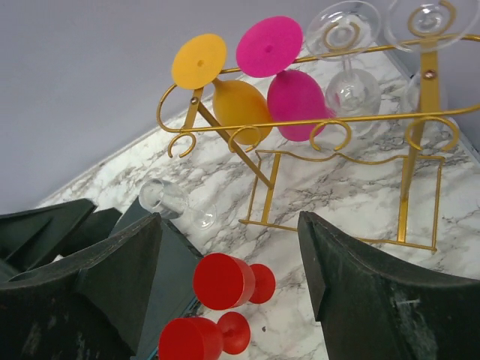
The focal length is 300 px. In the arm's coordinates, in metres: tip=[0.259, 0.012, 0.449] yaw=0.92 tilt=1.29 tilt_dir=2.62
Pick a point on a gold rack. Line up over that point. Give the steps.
Gold rack: pixel (429, 112)
Where the gripper would land: (343, 277)
Offset right in the picture ≈ 0.118 m
Offset up in the picture ≈ 0.092 m
Picture right, in the arm's axes = (cos(yaw), sin(yaw)) = (cos(0.92), sin(0.92)) = (0.606, 0.796)
Picture up, in the arm's axes = (-sin(yaw), cos(yaw)) = (-0.796, 0.606)
Move = offset right × picture right + offset up × picture up = 0.118 × (0.606, 0.796) + 0.092 × (-0.796, 0.606) = (-0.002, 0.150) m
New position = tip + move = (0.259, 0.012) + (-0.002, 0.150) = (0.257, 0.162) m
Distance to move = √((-0.002)² + 0.150²) = 0.150 m
Lined up before moving (within 0.02 m)? 0.150 ≥ 0.02, so no
